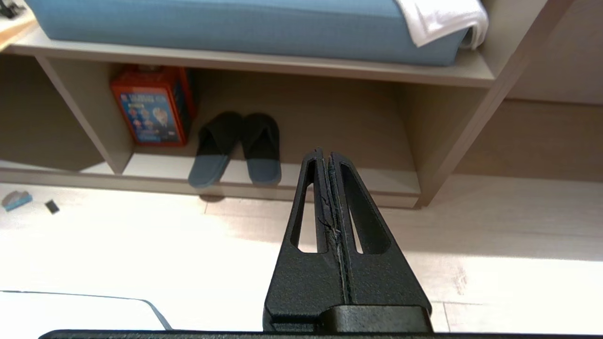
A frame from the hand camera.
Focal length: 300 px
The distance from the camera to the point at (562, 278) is 75.6 centimeters.
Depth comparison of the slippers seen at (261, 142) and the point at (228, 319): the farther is the slippers seen at (261, 142).
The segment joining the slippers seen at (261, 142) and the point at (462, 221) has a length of 59.5 centimeters.
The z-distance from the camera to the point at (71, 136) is 83.4 centimeters.
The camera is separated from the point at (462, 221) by 83.3 centimeters.
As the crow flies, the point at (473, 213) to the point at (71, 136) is 114.0 centimeters.
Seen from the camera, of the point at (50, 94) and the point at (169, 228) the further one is the point at (50, 94).
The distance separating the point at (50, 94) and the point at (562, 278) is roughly 152.4 centimeters.
